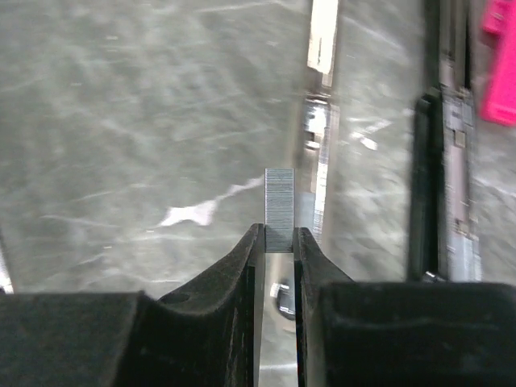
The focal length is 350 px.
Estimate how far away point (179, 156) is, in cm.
24.3
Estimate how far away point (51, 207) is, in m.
0.236
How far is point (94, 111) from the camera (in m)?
0.251
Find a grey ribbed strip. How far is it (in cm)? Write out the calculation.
Position in the image: (278, 176)
Edge pixels: (279, 168), (279, 252)
Apparent size = 252 - 168 = 84 px
True size ~ 3.6 cm
Distance = focal length * true size / apparent size = 350 * 3.6 / 84 = 15.0 cm
